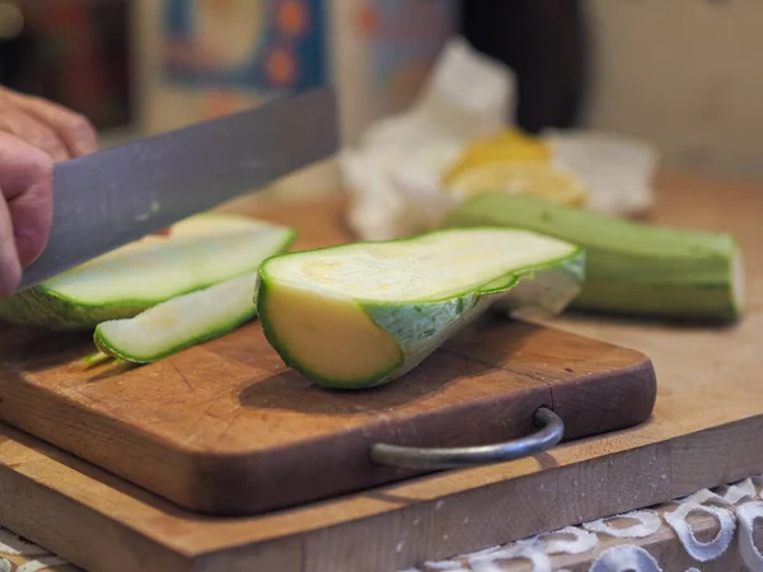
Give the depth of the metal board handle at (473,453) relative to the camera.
About 0.813 meters.
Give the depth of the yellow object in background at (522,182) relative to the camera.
About 1.271 meters.
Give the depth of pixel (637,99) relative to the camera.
About 1.607 meters.
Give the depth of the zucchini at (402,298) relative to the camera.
About 0.867 meters.
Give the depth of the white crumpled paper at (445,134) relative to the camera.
About 1.502 meters.
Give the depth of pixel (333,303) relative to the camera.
About 0.851 meters.
